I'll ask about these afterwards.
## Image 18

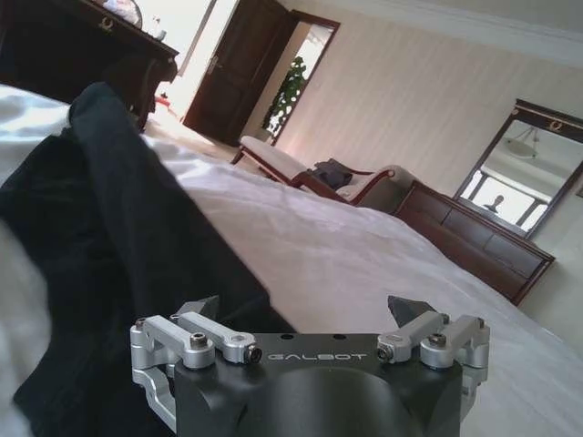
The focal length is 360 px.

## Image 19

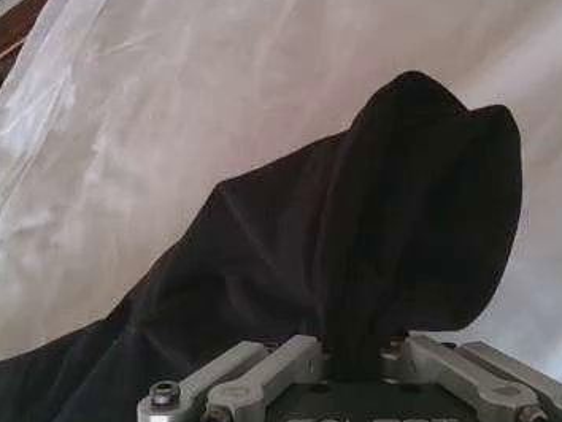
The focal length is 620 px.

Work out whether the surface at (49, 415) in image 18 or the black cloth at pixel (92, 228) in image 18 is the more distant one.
The black cloth at pixel (92, 228) in image 18
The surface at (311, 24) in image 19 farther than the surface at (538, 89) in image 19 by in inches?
Around 7.6 inches
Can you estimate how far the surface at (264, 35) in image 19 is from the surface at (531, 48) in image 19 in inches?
Around 10.9 inches
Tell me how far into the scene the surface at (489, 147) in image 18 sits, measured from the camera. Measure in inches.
Around 122.4 inches
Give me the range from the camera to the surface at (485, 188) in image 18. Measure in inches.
Around 122.1 inches
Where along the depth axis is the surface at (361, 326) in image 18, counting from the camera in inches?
Around 16.7 inches
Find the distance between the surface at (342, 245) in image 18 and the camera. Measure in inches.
Around 27.2 inches
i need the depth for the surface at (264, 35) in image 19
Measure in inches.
Around 22.9 inches
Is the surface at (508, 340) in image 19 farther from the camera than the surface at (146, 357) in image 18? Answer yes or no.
Yes
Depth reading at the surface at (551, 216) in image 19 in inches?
Around 11.4 inches
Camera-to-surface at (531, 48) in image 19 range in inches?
Around 14.8 inches
